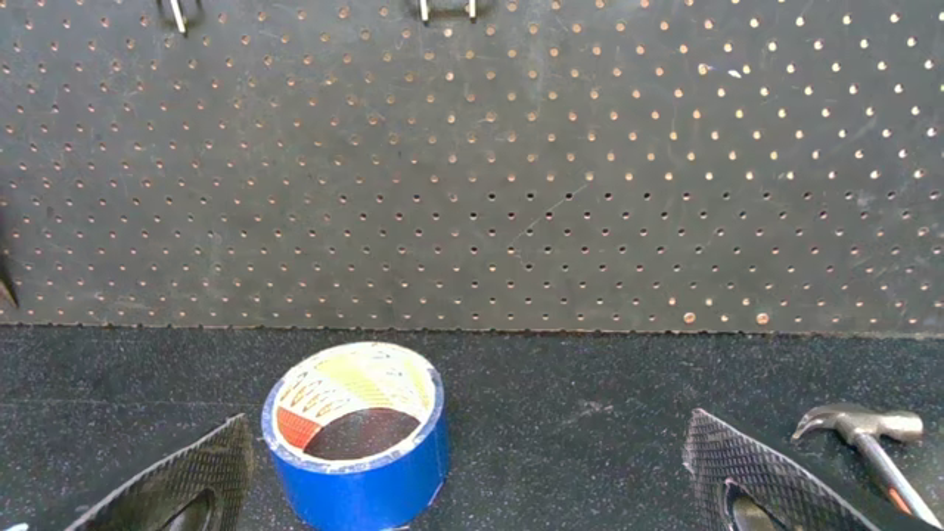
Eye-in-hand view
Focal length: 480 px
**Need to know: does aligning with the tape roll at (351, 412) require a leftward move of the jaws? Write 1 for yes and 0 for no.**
1

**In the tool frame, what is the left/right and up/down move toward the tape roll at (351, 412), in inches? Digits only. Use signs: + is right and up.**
[-3, -6]

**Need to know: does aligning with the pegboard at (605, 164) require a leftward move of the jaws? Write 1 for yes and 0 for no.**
0

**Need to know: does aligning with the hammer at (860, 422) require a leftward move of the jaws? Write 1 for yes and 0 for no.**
0

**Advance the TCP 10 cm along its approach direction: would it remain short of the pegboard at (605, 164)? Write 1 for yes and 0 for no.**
1

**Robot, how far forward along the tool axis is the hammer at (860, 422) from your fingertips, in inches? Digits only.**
5

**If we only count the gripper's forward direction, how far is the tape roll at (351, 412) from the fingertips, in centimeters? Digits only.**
15

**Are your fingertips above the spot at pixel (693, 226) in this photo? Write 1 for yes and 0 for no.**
0

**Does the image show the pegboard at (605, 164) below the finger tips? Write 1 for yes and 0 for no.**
0

